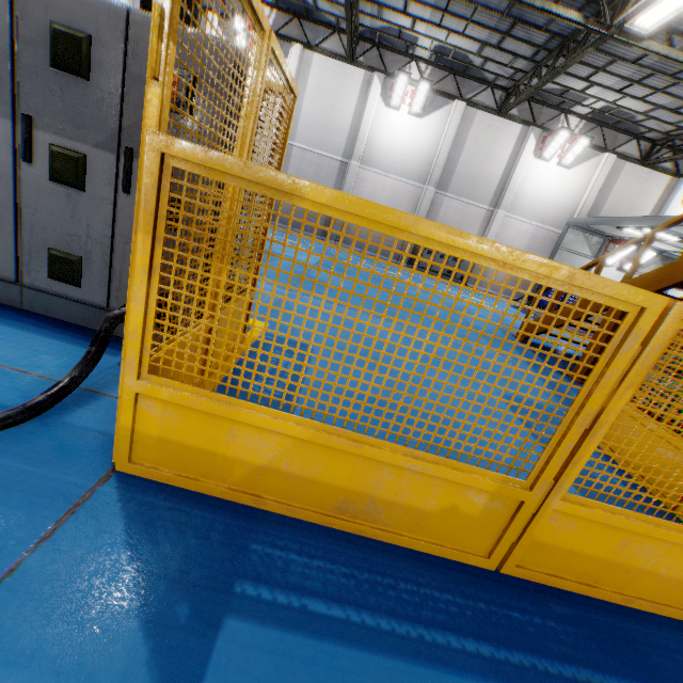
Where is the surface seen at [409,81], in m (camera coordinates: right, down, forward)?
(3.22, -12.35, 16.23)

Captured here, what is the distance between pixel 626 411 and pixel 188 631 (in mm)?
4147

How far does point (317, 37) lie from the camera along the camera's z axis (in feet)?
52.1

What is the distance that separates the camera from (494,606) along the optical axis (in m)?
1.58

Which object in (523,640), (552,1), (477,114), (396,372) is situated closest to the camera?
(523,640)

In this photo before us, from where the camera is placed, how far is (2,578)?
115 centimetres

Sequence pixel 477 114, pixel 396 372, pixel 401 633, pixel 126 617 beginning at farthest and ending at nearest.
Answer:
pixel 477 114, pixel 396 372, pixel 401 633, pixel 126 617

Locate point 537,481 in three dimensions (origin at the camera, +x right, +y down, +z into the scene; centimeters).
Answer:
(90, 65, 158)

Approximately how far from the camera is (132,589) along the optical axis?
1.23 metres

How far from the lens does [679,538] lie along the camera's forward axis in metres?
1.65

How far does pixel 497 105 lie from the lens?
16375 millimetres

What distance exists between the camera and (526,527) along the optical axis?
1673 mm

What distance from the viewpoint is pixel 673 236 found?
12055 mm

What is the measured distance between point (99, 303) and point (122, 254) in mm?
461

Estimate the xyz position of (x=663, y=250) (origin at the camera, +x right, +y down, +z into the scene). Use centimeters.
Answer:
(1452, -412, 1541)

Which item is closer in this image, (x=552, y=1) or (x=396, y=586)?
(x=396, y=586)

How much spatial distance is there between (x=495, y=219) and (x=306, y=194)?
19460mm

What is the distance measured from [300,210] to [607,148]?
51.0ft

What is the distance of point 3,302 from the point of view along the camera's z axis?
108 inches

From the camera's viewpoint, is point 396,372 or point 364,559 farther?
point 396,372

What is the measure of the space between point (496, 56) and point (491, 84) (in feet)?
7.57

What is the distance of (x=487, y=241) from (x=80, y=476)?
2.01m
